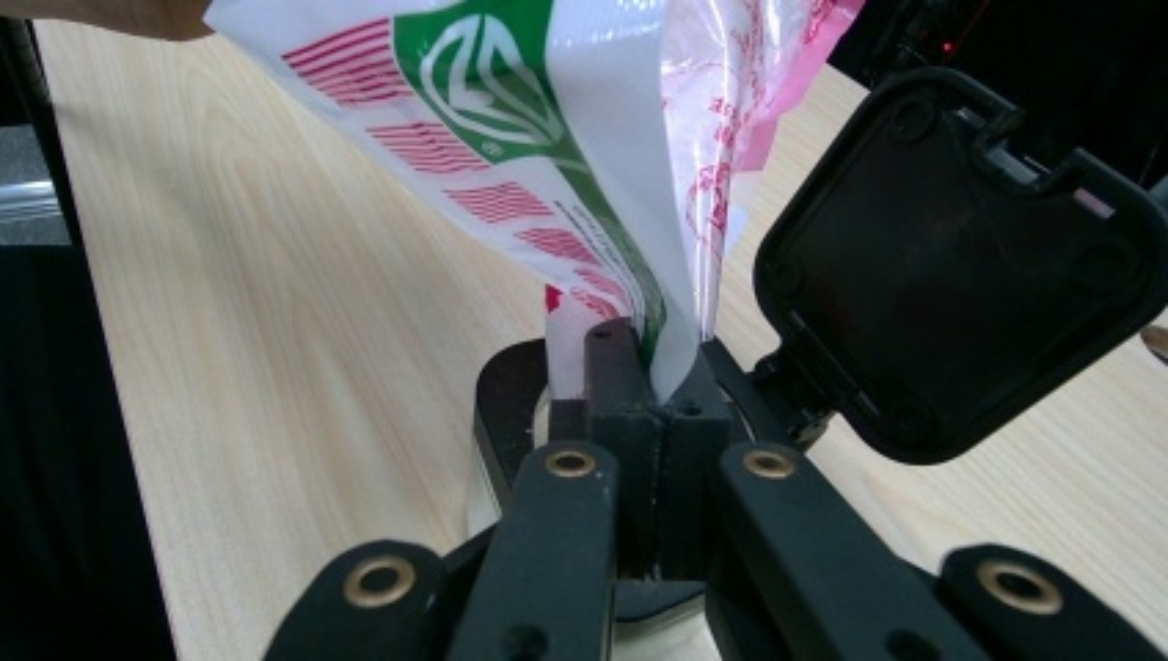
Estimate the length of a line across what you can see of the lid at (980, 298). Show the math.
True size ≈ 7.2 cm
Opposite edges: (814, 173), (1076, 370)
Apparent size = sqrt((1076 - 814)^2 + (370 - 173)^2) = 328 px
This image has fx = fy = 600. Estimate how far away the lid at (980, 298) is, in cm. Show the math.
Distance from the camera = focal length * true size / apparent size = 600 * 7.2 / 328 = 13.2 cm
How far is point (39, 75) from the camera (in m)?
0.32
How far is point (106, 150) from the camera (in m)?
0.29
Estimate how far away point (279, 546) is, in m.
0.19
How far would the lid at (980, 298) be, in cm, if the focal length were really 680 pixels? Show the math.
Distance from the camera = focal length * true size / apparent size = 680 * 7.2 / 328 = 14.9 cm
